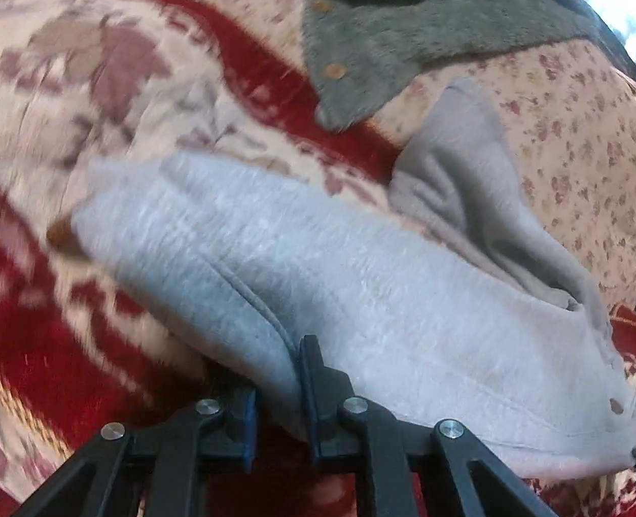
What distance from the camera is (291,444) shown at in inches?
5.18

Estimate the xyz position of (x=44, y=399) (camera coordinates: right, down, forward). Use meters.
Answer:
(-0.125, 0.067, 0.092)

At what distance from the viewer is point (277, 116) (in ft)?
1.269

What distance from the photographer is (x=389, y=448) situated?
0.206 feet

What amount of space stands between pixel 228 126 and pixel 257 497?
34.2 centimetres

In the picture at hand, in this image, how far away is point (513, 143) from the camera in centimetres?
43.9

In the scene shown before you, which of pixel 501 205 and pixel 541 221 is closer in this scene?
pixel 501 205

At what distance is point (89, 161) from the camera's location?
0.585ft

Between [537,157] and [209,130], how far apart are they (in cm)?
54.0

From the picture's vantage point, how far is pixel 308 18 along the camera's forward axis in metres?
0.370

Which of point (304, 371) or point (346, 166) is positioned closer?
point (304, 371)

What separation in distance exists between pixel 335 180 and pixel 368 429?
0.293 m

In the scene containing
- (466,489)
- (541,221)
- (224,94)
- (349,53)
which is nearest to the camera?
(466,489)

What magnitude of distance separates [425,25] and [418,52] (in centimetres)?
5.2

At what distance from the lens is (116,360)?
0.121 meters

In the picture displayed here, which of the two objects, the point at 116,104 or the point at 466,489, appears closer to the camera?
the point at 466,489

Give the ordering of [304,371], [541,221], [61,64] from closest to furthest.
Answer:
1. [304,371]
2. [61,64]
3. [541,221]

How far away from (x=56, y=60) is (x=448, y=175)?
378 mm

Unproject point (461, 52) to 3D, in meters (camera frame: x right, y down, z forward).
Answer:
(0.243, -0.328, 0.382)

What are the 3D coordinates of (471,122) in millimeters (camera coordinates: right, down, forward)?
(153, -131, 258)

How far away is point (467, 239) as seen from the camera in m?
0.340

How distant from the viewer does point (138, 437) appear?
2.49 inches

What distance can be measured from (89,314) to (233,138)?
247 mm
